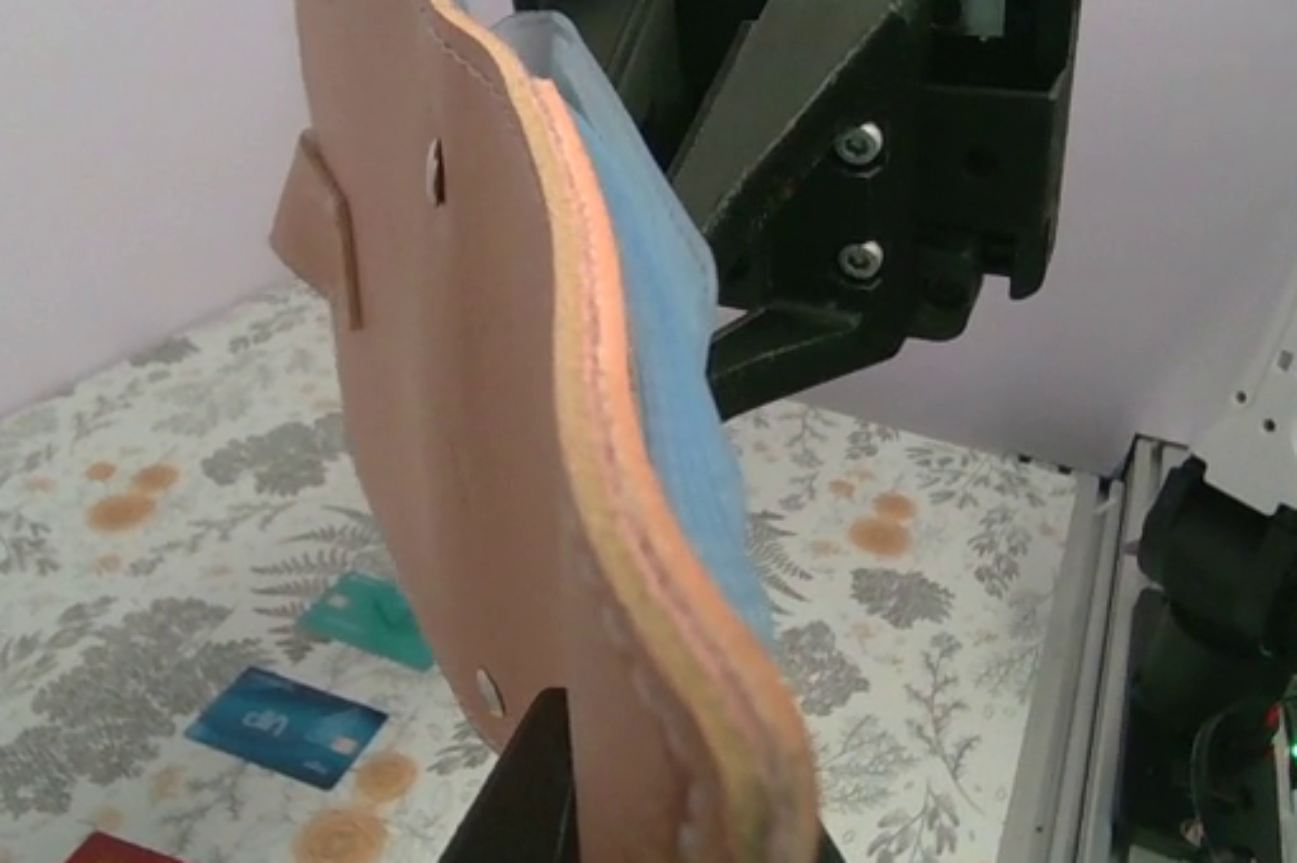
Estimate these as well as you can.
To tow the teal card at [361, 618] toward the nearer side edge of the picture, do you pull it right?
no
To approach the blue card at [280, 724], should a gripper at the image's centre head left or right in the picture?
left
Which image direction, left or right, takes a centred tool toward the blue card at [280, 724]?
left
